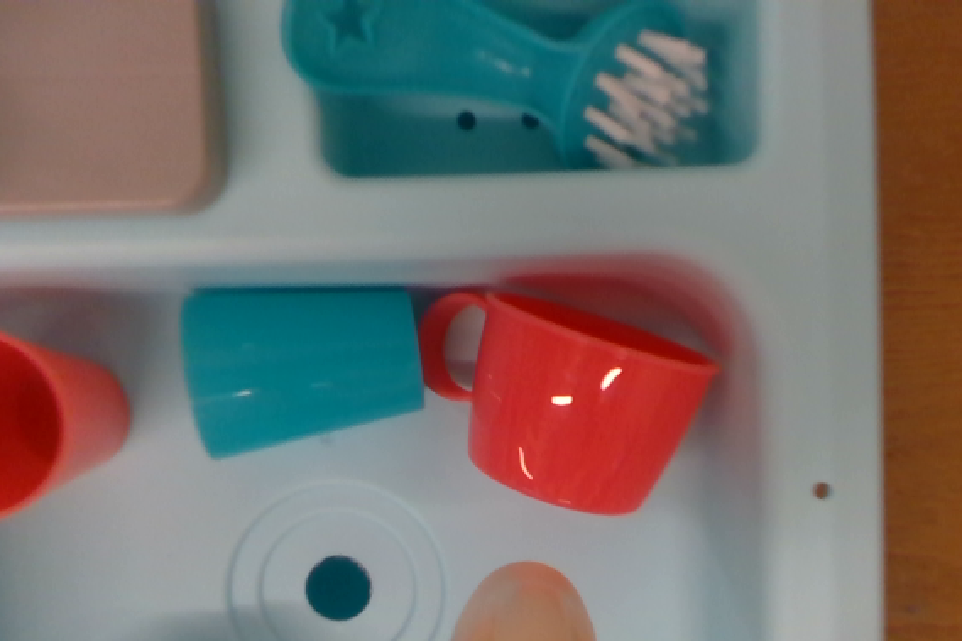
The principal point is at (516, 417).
Write the position of the teal cup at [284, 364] relative to the camera as x, y, z, in metres, using the axes x right, y forward, z up.
(-0.054, 0.241, 0.012)

